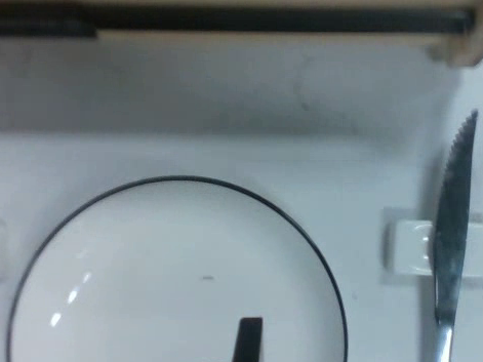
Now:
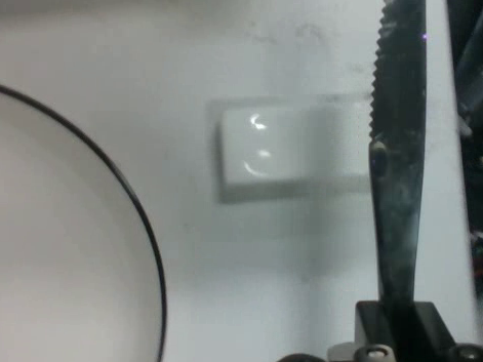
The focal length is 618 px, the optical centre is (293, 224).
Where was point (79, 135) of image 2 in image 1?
[299, 230]
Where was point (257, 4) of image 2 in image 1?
[427, 142]
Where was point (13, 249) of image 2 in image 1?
[236, 299]
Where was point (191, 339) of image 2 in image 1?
out of view
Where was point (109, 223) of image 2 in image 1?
[303, 288]
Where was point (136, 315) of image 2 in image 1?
[315, 357]
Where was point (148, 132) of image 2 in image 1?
[337, 226]
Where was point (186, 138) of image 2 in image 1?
[363, 234]
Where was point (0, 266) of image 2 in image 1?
[225, 310]
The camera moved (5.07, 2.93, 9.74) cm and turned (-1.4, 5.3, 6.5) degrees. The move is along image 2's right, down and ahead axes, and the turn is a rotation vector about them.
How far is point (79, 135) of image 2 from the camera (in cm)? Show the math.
Same point in image 1: (299, 230)
Lens distortion: small
Corrected for the turn = (299, 230) rotated by (1.4, -5.3, -6.5) degrees = (242, 217)
Shift in x = 242 - 79 = 163 px
Pixels from centre = 242 - 293 = -51 px
Depth = (focal length * move right - pixels from centre * move ahead) / shift = (618 * 5.07 - (-51) * 9.74) / 163 = (3133.26 - (-496.74)) / 163 = 3630 / 163 = 22.3 cm
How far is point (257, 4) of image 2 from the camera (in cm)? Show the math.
Same point in image 1: (427, 142)
Lens distortion: small
Corrected for the turn = (427, 142) rotated by (1.4, -5.3, -6.5) degrees = (358, 117)
Shift in y = 117 - 4 = 113 px
Pixels from centre = 117 - 224 = -107 px
Depth = (focal length * move down - pixels from centre * move ahead) / shift = (618 * 2.93 - (-107) * 9.74) / 113 = (1810.74 - (-1042.18)) / 113 = 2852.92 / 113 = 25.2 cm
